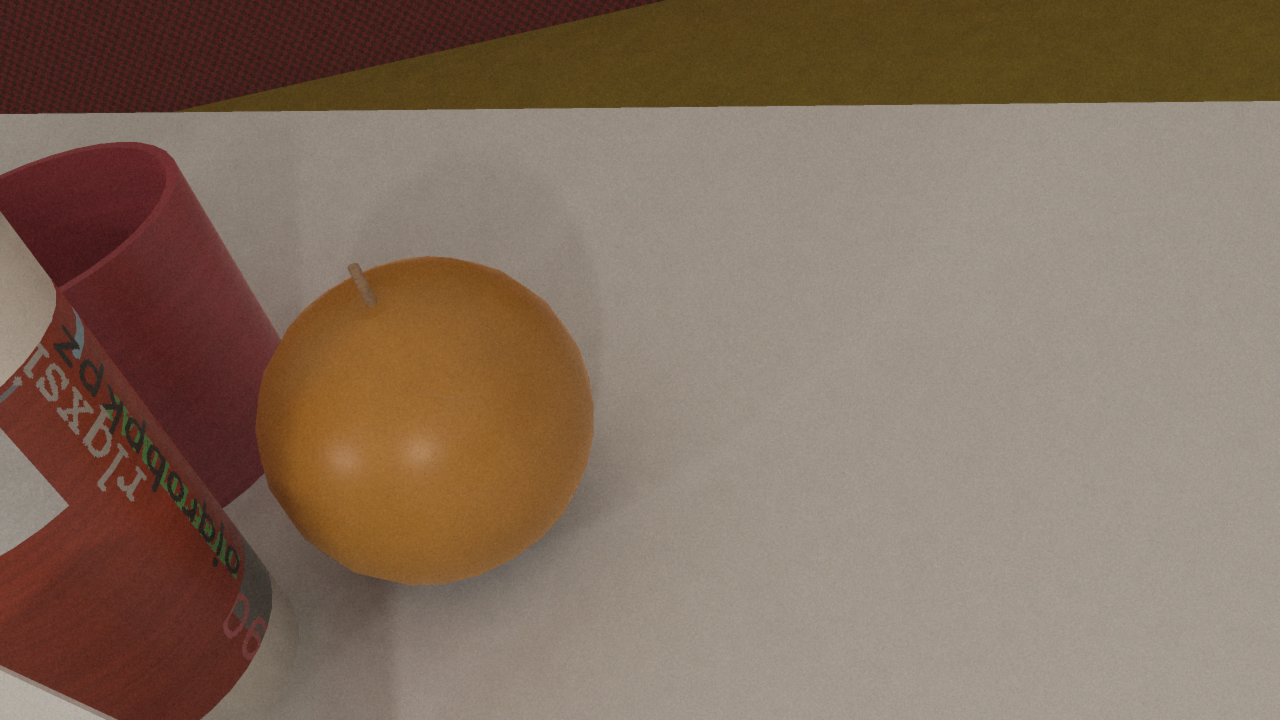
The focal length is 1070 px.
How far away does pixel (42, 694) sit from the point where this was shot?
153 millimeters
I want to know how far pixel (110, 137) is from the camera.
523 millimeters
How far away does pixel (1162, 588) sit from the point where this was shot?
221 millimeters
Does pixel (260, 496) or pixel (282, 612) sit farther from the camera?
Pixel (260, 496)
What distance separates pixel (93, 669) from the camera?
212 millimeters
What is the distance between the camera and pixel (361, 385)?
221 millimeters
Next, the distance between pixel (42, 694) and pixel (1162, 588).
205 millimeters
